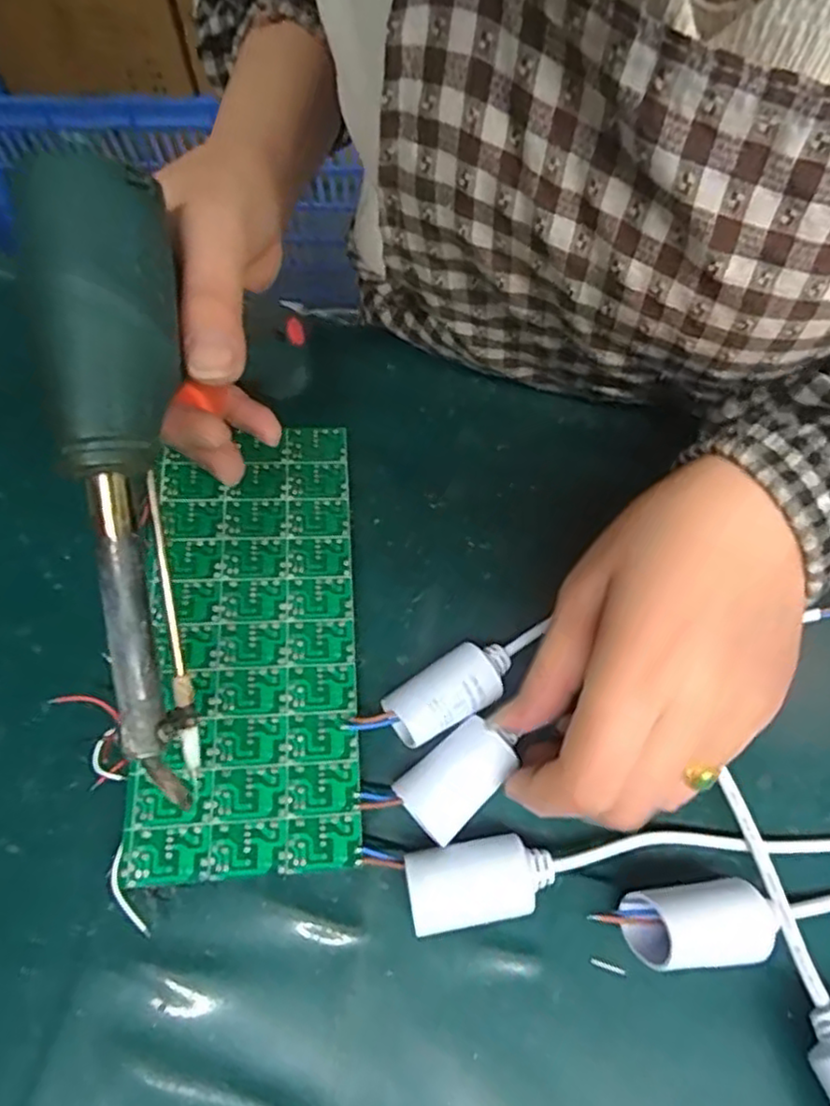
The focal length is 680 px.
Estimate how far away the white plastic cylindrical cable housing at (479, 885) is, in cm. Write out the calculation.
Opposite edges: (408, 895), (553, 865)
Real span ≈ 5.3 cm
Span in the image = √((553 - 408)² + (895 - 865)²) = 148 px
Distance = focal length × real span / span in the image = 680 × 5.3 / 148 = 24.4 cm
